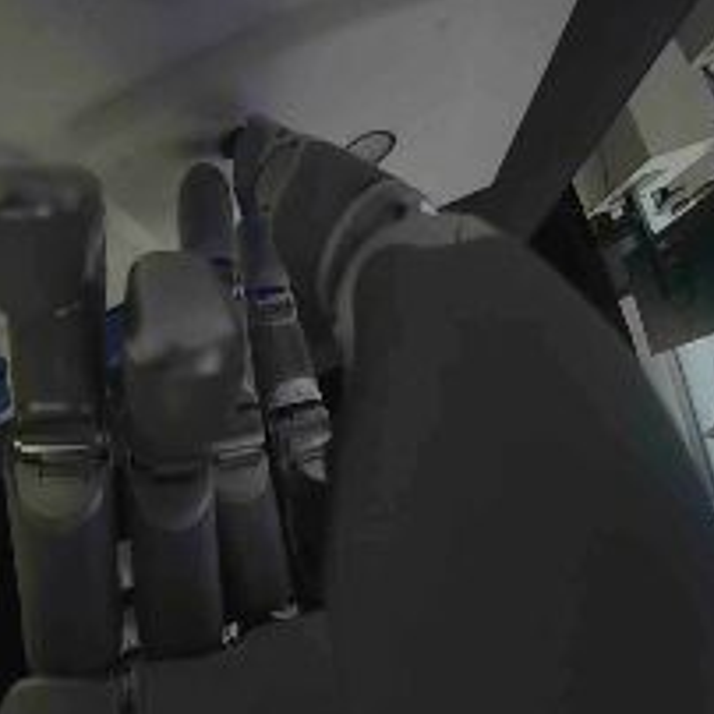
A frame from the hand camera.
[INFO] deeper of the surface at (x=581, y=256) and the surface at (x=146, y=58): the surface at (x=581, y=256)
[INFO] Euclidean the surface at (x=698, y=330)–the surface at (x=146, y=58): 66.3 inches
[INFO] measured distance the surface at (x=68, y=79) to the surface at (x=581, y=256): 58.3 inches
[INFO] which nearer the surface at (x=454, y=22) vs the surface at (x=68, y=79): the surface at (x=68, y=79)
